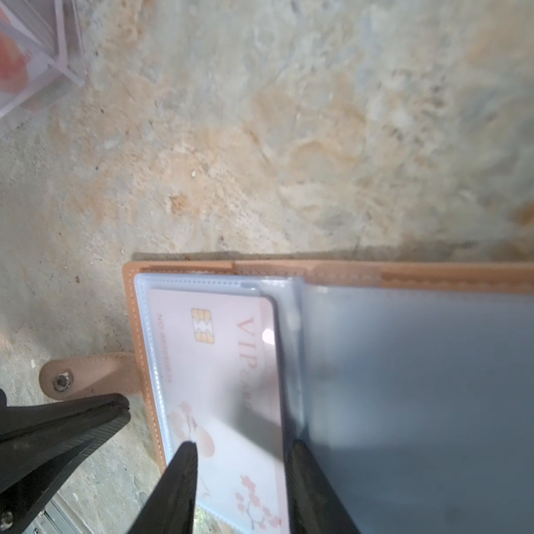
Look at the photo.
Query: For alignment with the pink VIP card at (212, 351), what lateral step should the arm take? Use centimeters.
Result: 1.1 cm left
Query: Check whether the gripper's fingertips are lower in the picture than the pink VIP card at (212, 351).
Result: yes
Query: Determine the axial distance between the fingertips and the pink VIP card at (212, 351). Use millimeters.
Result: about 24 mm
